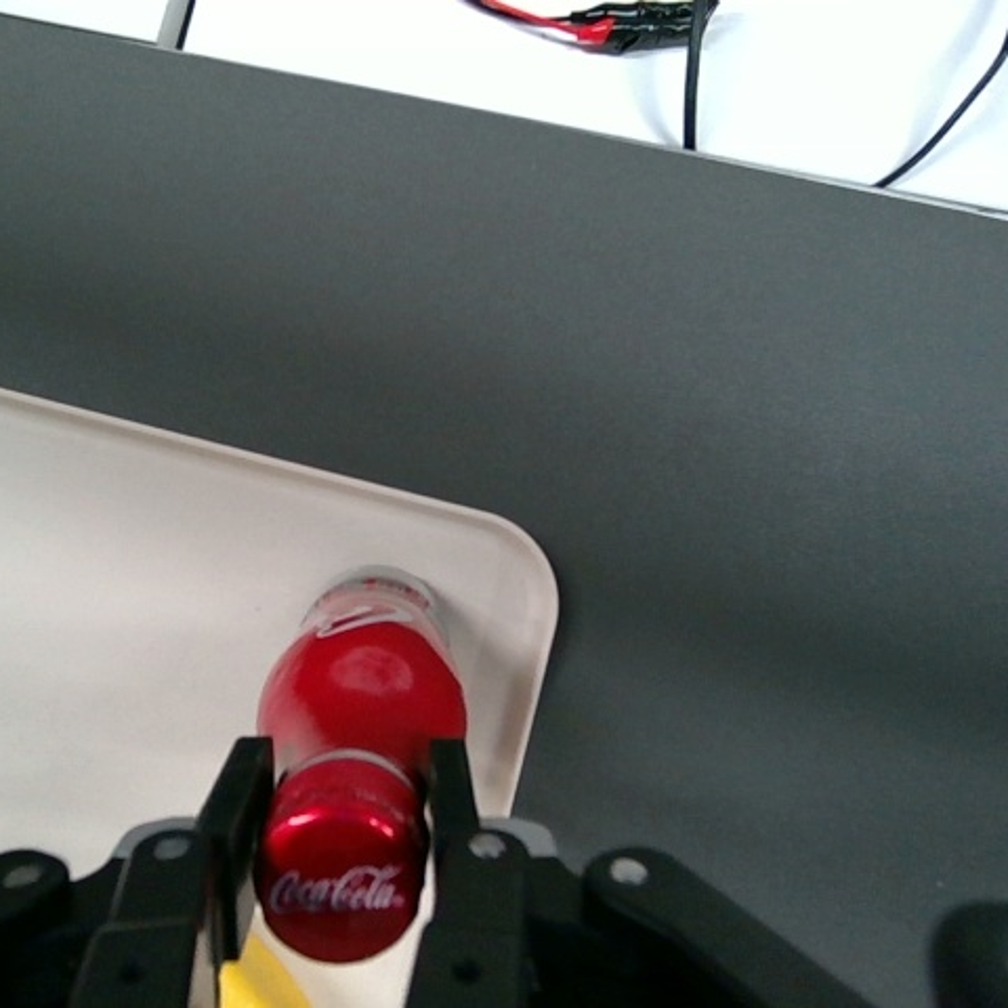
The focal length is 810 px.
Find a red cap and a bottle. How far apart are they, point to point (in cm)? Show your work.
Red cap: pixel (341, 872), depth ≈ 12.6 cm
Bottle: pixel (364, 691), depth ≈ 17.0 cm
Difference across the image ≈ 1.8 cm
Depth difference = 17.0 − 12.6 = 4.4 cm
Distance = √(difference across the image² + depth difference²) = √(1.8² + 4.4²) = 4.8 cm
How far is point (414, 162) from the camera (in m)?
0.337
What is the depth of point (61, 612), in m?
0.316
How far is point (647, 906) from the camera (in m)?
0.093
